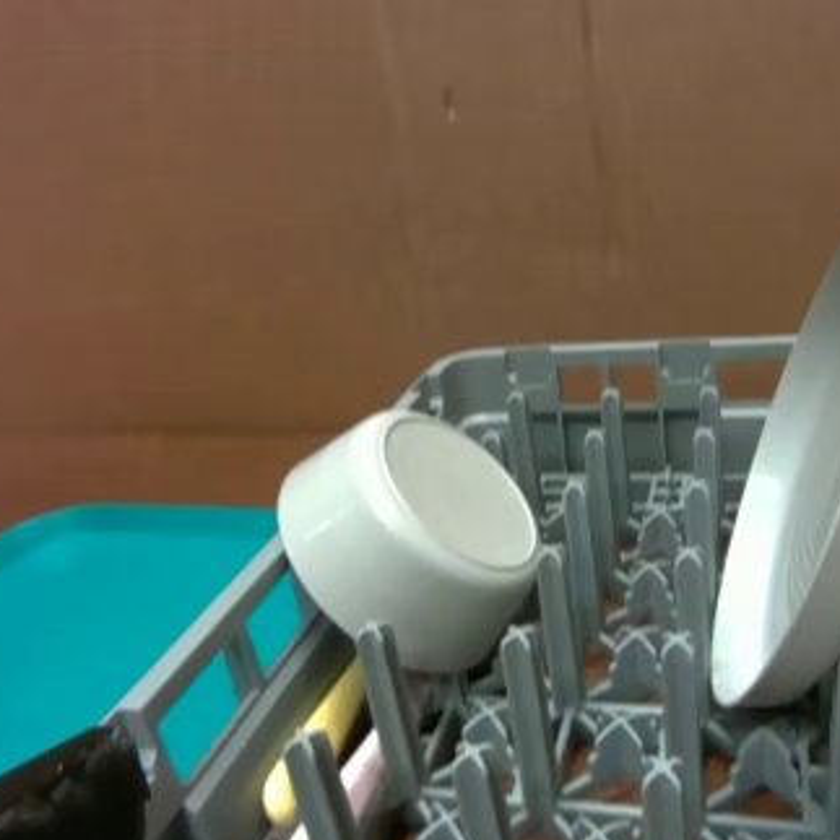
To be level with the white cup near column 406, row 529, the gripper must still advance 21 centimeters.
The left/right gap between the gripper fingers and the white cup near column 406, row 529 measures 5 centimeters left.
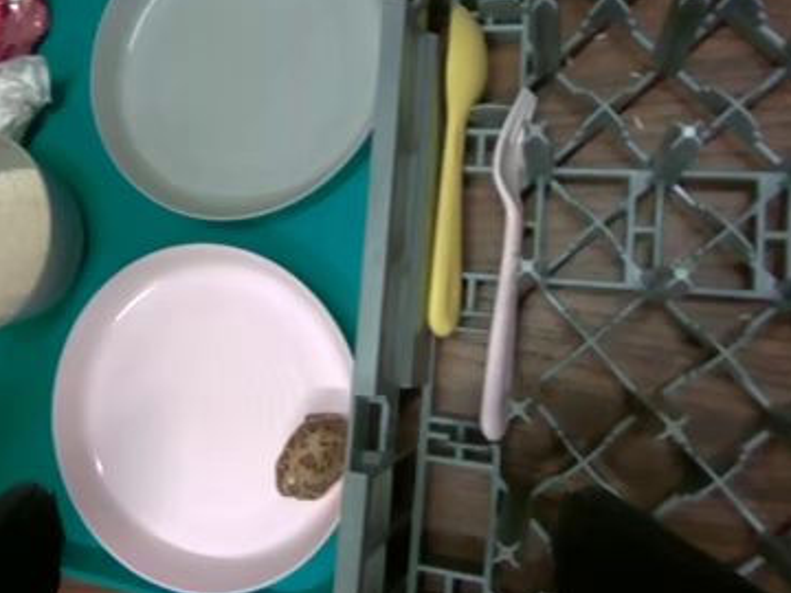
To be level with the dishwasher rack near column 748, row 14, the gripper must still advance 26 centimeters.
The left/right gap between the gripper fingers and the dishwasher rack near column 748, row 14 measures 19 centimeters right.
